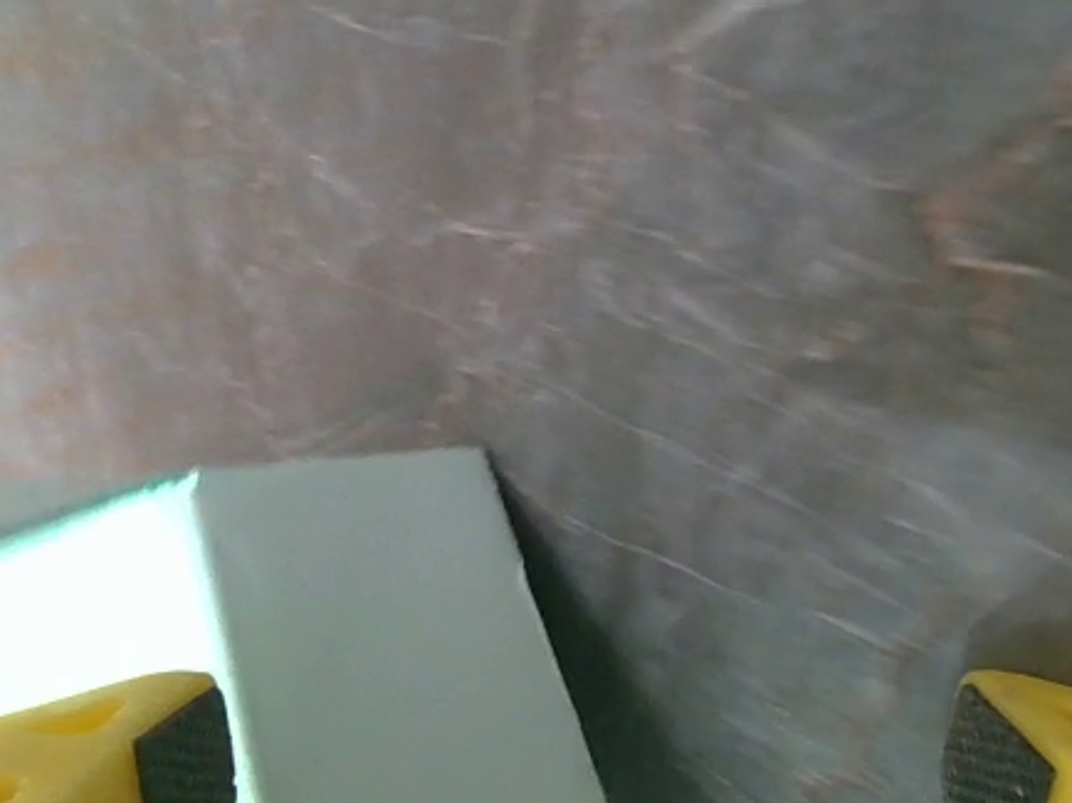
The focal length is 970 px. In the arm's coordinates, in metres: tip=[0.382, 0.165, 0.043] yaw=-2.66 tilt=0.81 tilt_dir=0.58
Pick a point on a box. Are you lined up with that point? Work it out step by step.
Box: pixel (401, 732)
Going straight down, the gripper lands at: (750, 587)
Error right in the picture: about -0.023 m
Error up in the picture: about -0.015 m
Picture right, in the arm's axes = (cos(yaw), sin(yaw)) = (cos(-2.66), sin(-2.66)) = (-0.886, -0.463)
Picture up, in the arm's axes = (-sin(yaw), cos(yaw)) = (0.463, -0.886)
Move = error right * picture right + error up * picture up = -0.023 * (-0.886, -0.463) + (-0.015) * (0.463, -0.886) = (0.013, 0.024) m
Goal = tip + move = (0.382, 0.165) + (0.013, 0.024) = (0.395, 0.189) m
Distance to move = sqrt(0.013^2 + 0.024^2) = 0.027 m
Lined up (within 0.02 m)? 0.027 >= 0.02, so no
